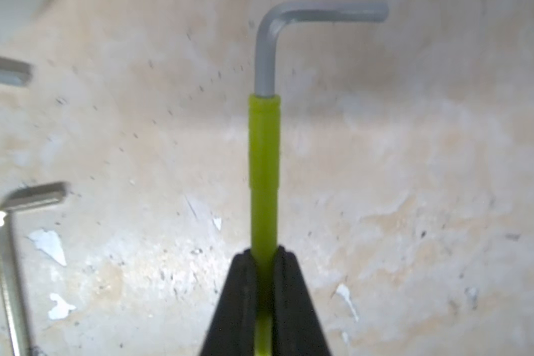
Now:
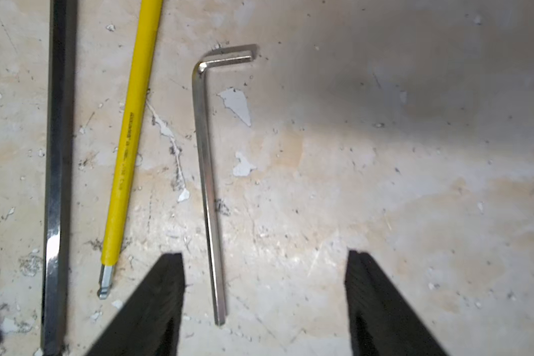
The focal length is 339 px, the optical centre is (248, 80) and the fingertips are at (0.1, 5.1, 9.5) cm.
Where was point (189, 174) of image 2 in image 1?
out of view
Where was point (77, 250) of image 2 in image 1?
out of view
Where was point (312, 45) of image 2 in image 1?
[126, 179]
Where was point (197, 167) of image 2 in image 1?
[6, 316]
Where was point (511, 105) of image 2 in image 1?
[309, 222]
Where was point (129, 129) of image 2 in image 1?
out of view
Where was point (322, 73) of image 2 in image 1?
[139, 206]
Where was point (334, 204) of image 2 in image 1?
[158, 333]
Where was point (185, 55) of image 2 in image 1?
out of view
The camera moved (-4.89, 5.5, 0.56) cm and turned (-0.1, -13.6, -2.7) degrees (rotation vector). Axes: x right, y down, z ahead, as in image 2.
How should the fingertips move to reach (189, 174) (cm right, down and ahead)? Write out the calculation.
In image 1: out of view, so can't triangulate
Depth ≈ 17.1 cm
Right of the camera ≈ -3.0 cm
Down from the camera ≈ 4.4 cm
Offset = (right, down, depth) − fingertips = (-3.0, 4.4, 17.1) − (0.1, 5.1, 9.5) = (-3.1, -0.7, 7.6) cm
Would closing now pinch that exact spot? no
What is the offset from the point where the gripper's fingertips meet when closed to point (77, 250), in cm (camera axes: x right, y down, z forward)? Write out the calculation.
In image 1: out of view, so can't triangulate
Depth ≈ 18.6 cm
Right of the camera ≈ -9.4 cm
Down from the camera ≈ 8.7 cm
Offset = (right, down, depth) − fingertips = (-9.4, 8.7, 18.6) − (0.1, 5.1, 9.5) = (-9.5, 3.6, 9.1) cm
Would closing now pinch that exact spot? no
